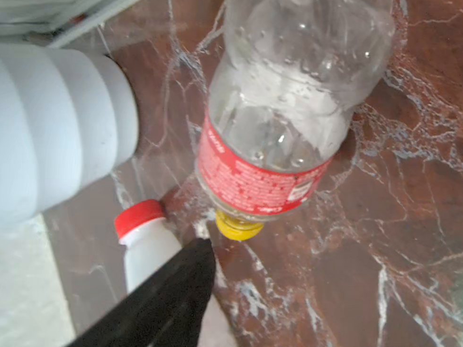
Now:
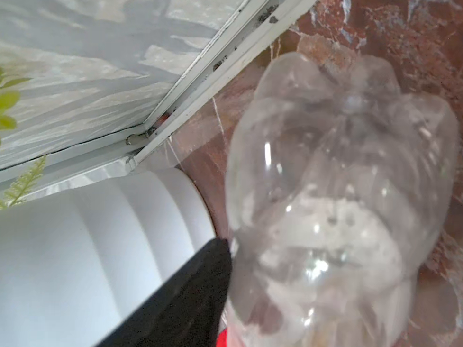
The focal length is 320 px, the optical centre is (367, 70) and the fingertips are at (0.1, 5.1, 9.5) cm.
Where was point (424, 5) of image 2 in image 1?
out of view
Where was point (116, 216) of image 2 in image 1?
[42, 75]
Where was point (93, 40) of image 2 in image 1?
out of view
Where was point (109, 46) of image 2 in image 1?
out of view
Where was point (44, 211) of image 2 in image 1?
out of view
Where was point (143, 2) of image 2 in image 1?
out of view
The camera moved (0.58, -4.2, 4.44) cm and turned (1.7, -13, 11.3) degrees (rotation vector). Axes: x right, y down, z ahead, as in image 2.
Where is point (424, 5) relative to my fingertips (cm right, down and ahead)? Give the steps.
In image 1: out of view, so can't triangulate
Depth ≈ 10.0 cm
Right of the camera = (x − centre x) × depth ÷ focal length = (424 − 367) × 10.0 ÷ 320 = 1.8 cm
Down from the camera = (y − centre y) × depth ÷ focal length = (5 − 70) × 10.0 ÷ 320 = -2.0 cm
From the fingertips = (right, down, depth) − fingertips = (1.8, -2.0, 10.0) − (0.1, 5.1, 9.5) = (1.7, -7.1, 0.5) cm
Between the fingers? no
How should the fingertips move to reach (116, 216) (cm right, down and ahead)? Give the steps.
In image 1: (42, 75)
Lens distortion: small, but non-square pixels can throw off triangulation
Depth ≈ 20.6 cm
Right of the camera ≈ -16.2 cm
Down from the camera ≈ 8.8 cm
From the fingertips = (right, down, depth) − fingertips = (-16.2, 8.8, 20.6) − (0.1, 5.1, 9.5) = (-16.3, 3.7, 11.1) cm
Between the fingers? no
